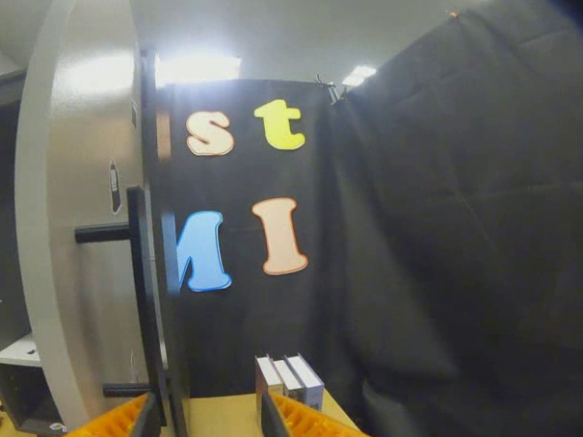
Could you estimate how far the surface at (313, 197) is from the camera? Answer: 115 centimetres
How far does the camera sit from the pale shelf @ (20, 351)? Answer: 36 centimetres
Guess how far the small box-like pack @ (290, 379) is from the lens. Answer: 51 centimetres
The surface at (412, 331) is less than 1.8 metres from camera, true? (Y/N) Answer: Y
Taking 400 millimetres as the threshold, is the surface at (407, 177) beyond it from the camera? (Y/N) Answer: Y
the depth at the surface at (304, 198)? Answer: 114 centimetres
